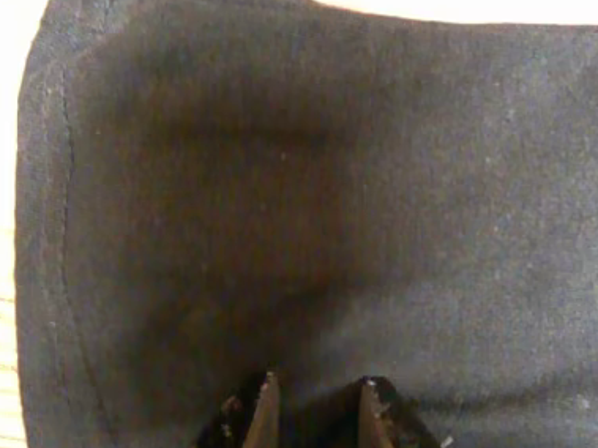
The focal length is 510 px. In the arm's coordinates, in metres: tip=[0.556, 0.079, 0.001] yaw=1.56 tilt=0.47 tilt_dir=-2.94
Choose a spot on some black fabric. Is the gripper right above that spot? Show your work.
Black fabric: at (489, 213)
Spot straight below the gripper: (321, 383)
Offset right in the image ~ 0.034 m
Offset up in the image ~ 0.035 m
Image right, in the arm's axes = (cos(yaw), sin(yaw)) = (cos(1.56), sin(1.56)) = (0.011, 1.000)
Image up, in the arm's axes = (-sin(yaw), cos(yaw)) = (-1.000, 0.011)
Move = offset right * image right + offset up * image up = 0.034 * (0.011, 1.000) + 0.035 * (-1.000, 0.011) = (-0.035, 0.034) m
Goal = tip + move = (0.556, 0.079) + (-0.035, 0.034) = (0.521, 0.113) m
Length of the move = sqrt((-0.035)**2 + 0.034**2) = 0.049 m
Lined up (within 0.02 m)? 0.049 >= 0.02, so no
